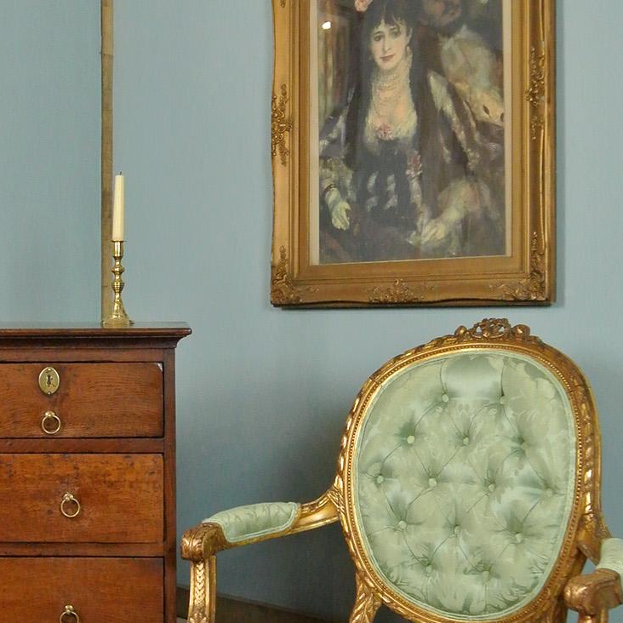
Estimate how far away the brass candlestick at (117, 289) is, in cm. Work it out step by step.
Edge pixels: (118, 240), (117, 328)
Real size ≈ 23.6 cm
Size in pixels = √((118 − 117)² + (328 − 240)²) = 88 px
Focal length ≈ 1220 px
Depth = focal length × real size ÷ size in pixels = 1220 × 23.6 ÷ 88 = 327.2 cm
